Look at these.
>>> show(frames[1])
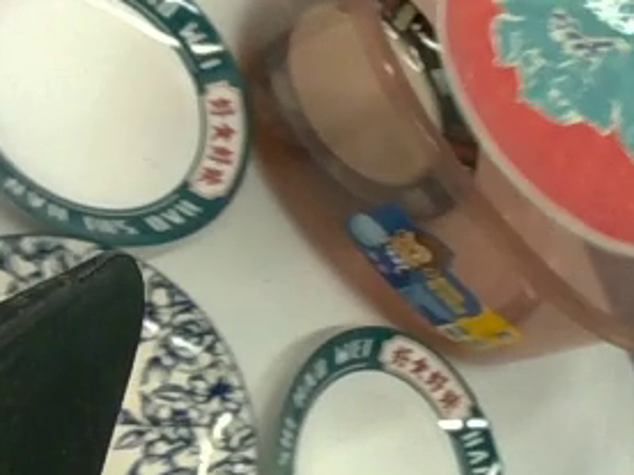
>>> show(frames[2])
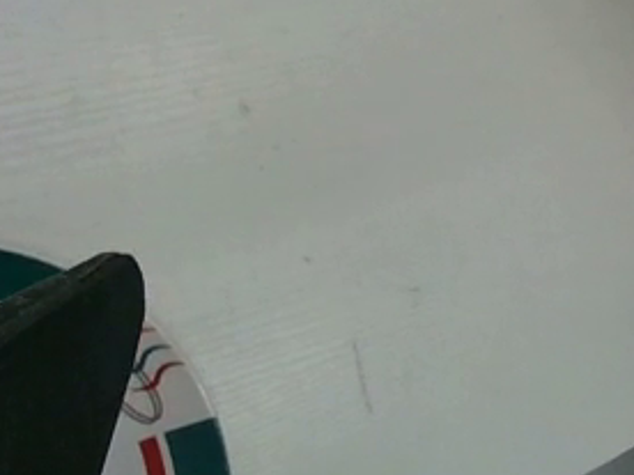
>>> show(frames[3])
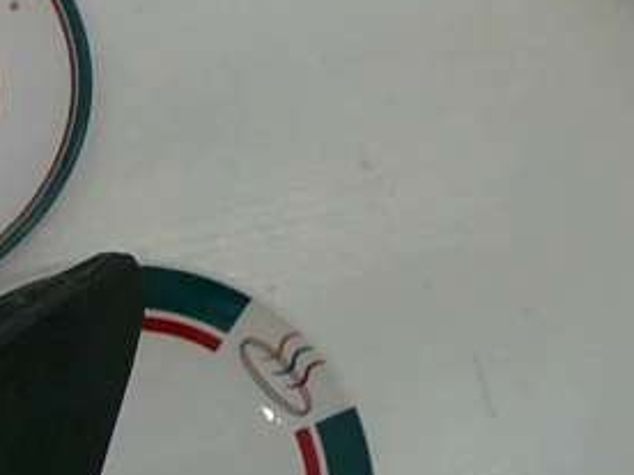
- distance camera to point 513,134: 46.3 centimeters
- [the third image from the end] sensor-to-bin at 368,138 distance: 53.3 centimeters
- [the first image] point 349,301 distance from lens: 62.3 centimeters
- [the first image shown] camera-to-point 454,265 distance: 55.0 centimeters
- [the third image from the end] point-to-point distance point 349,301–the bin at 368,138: 13.7 centimeters
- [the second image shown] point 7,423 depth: 11.3 centimeters
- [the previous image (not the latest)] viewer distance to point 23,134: 32.3 centimeters
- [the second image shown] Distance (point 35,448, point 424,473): 29.5 centimeters
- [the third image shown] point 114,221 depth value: 39.7 centimeters
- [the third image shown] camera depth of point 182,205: 40.6 centimeters
